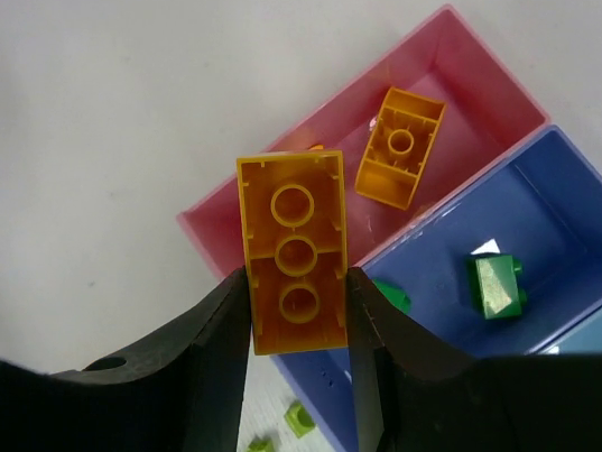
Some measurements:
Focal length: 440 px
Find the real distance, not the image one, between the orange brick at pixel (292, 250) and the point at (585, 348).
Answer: approx 0.203 metres
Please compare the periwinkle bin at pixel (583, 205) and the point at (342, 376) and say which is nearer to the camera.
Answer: It's the periwinkle bin at pixel (583, 205).
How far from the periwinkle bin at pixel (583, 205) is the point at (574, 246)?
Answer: Just about 0.043 metres.
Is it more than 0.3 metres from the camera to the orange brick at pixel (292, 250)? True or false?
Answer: False
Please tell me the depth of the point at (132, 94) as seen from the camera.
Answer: Somewhere near 0.313 metres.
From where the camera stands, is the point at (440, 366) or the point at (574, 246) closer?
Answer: The point at (440, 366) is nearer the lens.
